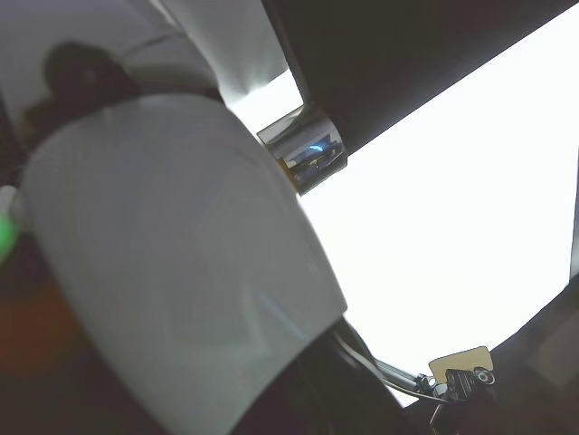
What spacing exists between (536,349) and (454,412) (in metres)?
1.63

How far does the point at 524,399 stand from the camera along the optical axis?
1487 millimetres

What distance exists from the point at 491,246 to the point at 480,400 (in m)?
0.26

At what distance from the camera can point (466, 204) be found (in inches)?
15.86

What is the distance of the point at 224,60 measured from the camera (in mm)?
239

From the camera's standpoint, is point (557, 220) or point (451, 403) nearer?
point (451, 403)

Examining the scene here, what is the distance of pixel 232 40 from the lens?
9.19 inches

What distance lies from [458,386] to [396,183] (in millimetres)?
231

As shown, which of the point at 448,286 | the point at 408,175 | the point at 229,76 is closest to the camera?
the point at 229,76

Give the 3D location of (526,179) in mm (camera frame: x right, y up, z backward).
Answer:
(331, 94, -429)

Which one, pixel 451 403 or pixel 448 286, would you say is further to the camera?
pixel 448 286

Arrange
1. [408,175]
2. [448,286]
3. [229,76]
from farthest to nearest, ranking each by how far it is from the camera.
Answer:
[448,286], [408,175], [229,76]

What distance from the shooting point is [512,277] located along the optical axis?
20.89 inches

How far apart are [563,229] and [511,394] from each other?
1.41 m

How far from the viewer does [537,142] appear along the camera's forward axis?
0.40 metres

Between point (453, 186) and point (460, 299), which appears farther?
point (460, 299)

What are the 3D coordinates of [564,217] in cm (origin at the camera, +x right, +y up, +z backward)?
(46.3, 4.6, -51.1)

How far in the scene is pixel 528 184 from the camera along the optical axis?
0.44 meters

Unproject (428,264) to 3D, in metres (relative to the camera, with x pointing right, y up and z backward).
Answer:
(0.183, -0.030, -0.430)

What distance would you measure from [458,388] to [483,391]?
0.03m

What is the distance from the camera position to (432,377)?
0.35m

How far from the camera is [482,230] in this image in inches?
17.50

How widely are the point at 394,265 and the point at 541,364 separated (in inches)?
64.57
